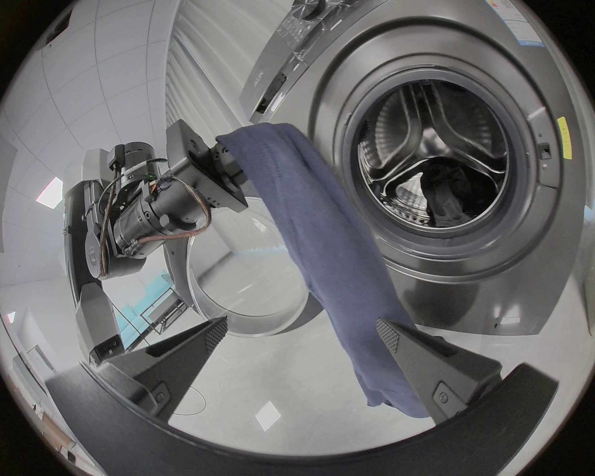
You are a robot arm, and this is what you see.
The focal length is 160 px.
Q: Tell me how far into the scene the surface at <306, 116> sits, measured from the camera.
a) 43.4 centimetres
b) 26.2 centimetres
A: b
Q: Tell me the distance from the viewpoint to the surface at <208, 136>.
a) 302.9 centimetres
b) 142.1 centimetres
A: b
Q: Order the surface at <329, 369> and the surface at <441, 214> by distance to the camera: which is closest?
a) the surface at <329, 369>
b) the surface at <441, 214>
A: b
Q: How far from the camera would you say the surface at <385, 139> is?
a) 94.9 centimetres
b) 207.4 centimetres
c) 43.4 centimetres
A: c
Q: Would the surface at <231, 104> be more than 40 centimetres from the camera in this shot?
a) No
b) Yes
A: b
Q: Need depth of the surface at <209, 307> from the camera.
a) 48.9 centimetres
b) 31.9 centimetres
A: b
